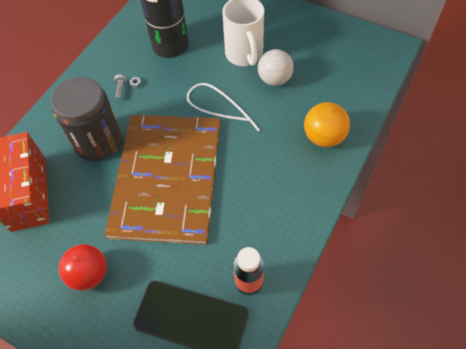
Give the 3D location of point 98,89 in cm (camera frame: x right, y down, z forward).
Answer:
(-21.5, -13.7, 79.2)

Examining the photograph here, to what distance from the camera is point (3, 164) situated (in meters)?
0.787

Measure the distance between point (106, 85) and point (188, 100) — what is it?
16.9cm

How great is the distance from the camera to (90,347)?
72.1 centimetres

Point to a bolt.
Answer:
(119, 83)

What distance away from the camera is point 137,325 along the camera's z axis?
72.7cm

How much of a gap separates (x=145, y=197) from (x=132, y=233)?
66 millimetres

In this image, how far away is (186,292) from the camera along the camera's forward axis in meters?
0.749

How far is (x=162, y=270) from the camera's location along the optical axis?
2.545ft

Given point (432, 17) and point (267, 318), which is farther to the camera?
point (432, 17)

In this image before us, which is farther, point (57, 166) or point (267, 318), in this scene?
point (57, 166)

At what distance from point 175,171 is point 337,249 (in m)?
1.016

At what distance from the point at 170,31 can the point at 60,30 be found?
1.567 meters

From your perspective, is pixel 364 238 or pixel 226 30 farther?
pixel 364 238

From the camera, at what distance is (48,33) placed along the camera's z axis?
2288 millimetres

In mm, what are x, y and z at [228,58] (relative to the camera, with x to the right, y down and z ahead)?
(-9, -232, 988)

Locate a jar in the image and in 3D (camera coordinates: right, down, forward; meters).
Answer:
(87, 118), at (-0.230, -0.088, 0.779)

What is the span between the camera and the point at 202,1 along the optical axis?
107.9cm

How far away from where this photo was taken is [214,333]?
0.717 m
